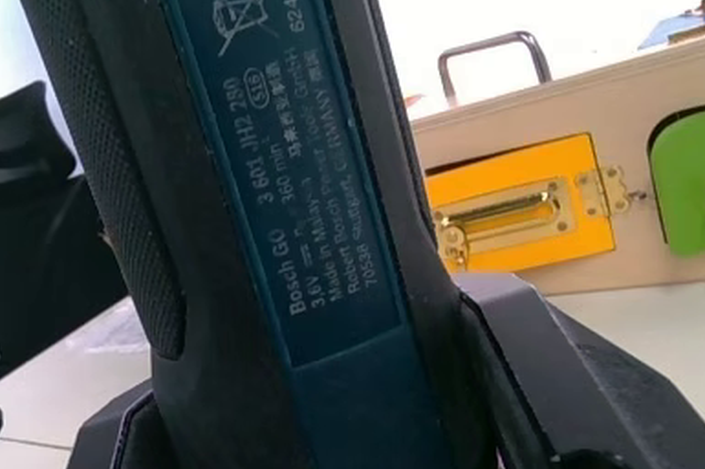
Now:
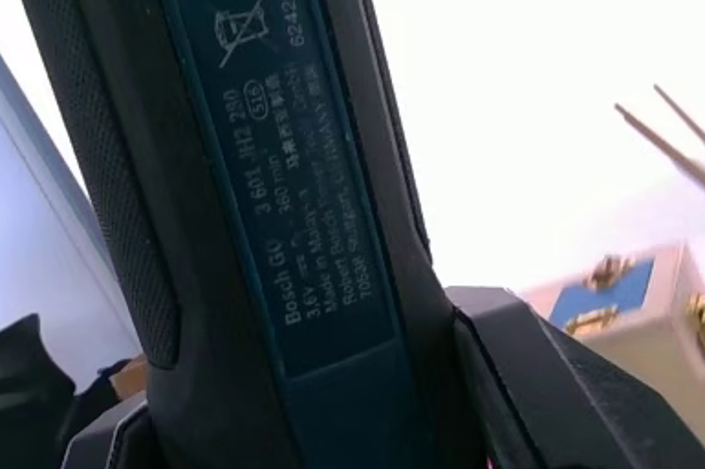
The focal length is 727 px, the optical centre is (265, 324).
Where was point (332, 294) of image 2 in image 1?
moved
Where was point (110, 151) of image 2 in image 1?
on the gripper
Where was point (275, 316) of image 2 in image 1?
moved
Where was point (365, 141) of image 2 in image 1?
on the gripper
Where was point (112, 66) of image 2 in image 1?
on the gripper
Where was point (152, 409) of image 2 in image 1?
on the gripper
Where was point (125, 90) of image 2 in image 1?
on the gripper
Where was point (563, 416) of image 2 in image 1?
on the gripper
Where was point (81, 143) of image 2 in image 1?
on the gripper
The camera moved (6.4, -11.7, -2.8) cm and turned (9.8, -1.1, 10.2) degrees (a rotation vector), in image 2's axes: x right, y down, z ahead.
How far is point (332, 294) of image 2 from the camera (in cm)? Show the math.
Same point in image 1: it moved, so can't triangulate
Depth by eye ≈ 6.8 cm
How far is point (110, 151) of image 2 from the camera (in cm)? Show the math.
Same point in image 1: it moves with the camera, so can't triangulate
Depth by eye ≈ 6.6 cm
